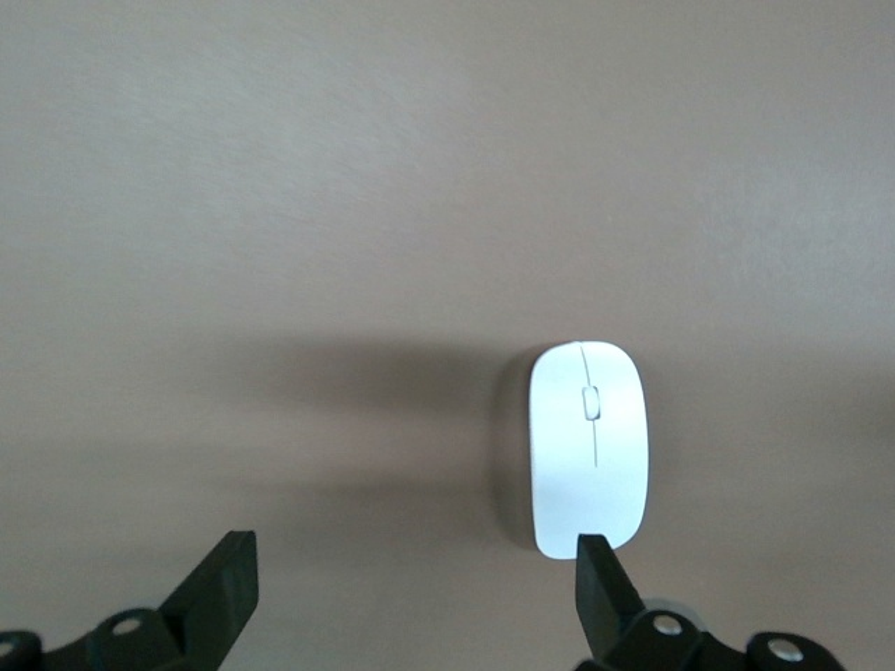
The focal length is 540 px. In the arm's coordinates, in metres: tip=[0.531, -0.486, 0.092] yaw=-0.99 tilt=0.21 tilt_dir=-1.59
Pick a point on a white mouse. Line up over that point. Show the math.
White mouse: pixel (585, 392)
Spot straight below the gripper: (394, 430)
Offset right in the picture ≈ 0.090 m
Offset up in the picture ≈ 0.017 m
Picture right, in the arm's axes = (cos(yaw), sin(yaw)) = (cos(-0.99), sin(-0.99)) = (0.549, -0.836)
Picture up, in the arm's axes = (-sin(yaw), cos(yaw)) = (0.836, 0.549)
Move = offset right * picture right + offset up * picture up = 0.090 * (0.549, -0.836) + 0.017 * (0.836, 0.549) = (0.064, -0.066) m
Goal = tip + move = (0.531, -0.486) + (0.064, -0.066) = (0.595, -0.552) m
Length of the move = sqrt(0.064^2 + (-0.066)^2) = 0.092 m
Lined up already (within 0.02 m)? 0.092 >= 0.02, so no
